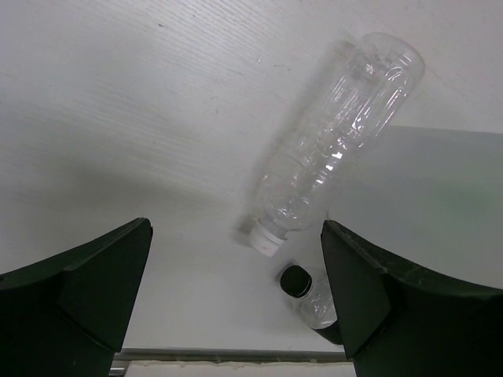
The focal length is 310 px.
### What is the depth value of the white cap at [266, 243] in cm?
Approximately 27 centimetres.

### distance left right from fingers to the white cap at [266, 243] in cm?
Roughly 2 centimetres to the right for the white cap at [266, 243].

